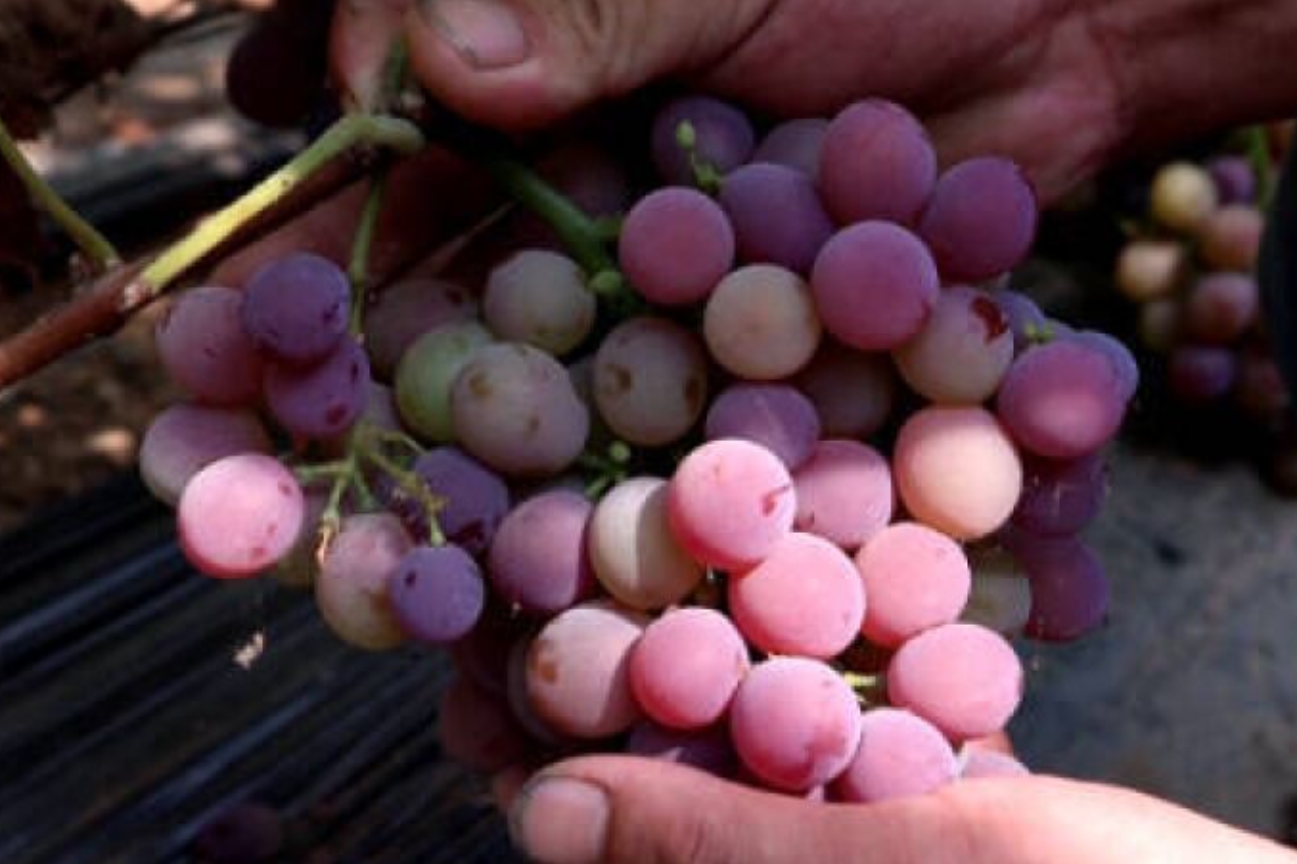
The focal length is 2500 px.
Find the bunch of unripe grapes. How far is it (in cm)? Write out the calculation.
Pixel: (679, 460)
Opposite edges: (140, 460), (1106, 460)
Size in the image = 1106 - 140 = 966 px
True size ~ 17.4 cm
Distance from the camera = focal length * true size / size in the image = 2500 * 17.4 / 966 = 45.0 cm
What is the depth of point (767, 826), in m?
0.44
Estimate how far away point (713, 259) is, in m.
0.45
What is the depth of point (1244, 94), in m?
0.62
